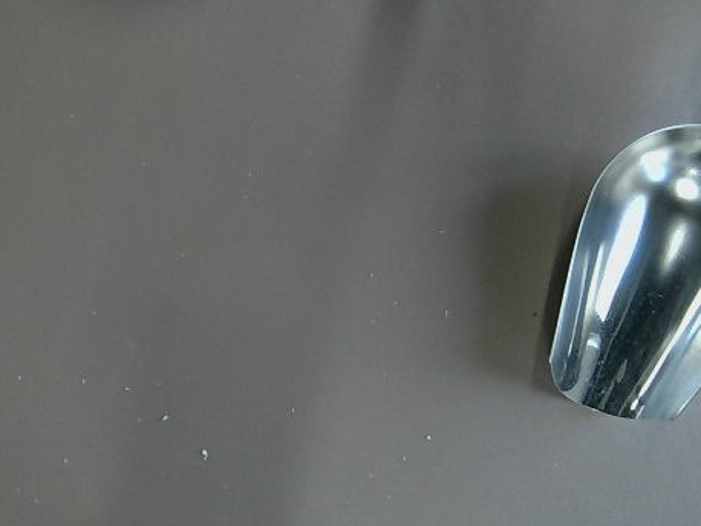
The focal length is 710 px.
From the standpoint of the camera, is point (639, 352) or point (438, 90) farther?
point (438, 90)

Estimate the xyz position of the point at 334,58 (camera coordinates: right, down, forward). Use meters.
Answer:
(-0.009, -0.110, 0.376)

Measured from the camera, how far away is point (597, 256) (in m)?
0.343

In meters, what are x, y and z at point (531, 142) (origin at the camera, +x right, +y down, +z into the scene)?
(0.096, -0.064, 0.373)

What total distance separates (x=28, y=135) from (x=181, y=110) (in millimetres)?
81

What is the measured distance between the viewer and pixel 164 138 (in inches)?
14.67

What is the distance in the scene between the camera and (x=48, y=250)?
0.369 metres

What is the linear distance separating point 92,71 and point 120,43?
0.82 inches

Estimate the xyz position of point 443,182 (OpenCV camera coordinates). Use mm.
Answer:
(49, -42, 371)

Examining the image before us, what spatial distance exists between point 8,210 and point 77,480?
14.3 centimetres

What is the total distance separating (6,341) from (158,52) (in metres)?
0.170

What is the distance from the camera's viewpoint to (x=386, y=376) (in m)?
0.365

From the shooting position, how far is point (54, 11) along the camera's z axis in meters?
0.377

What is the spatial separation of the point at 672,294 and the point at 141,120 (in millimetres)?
285

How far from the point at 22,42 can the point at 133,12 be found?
0.061m

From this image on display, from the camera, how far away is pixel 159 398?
0.364m

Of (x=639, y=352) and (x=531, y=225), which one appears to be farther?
(x=531, y=225)

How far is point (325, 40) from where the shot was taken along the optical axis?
37.6 cm

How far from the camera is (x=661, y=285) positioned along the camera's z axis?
348mm

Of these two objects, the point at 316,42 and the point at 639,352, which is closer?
the point at 639,352

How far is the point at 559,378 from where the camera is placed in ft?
1.152
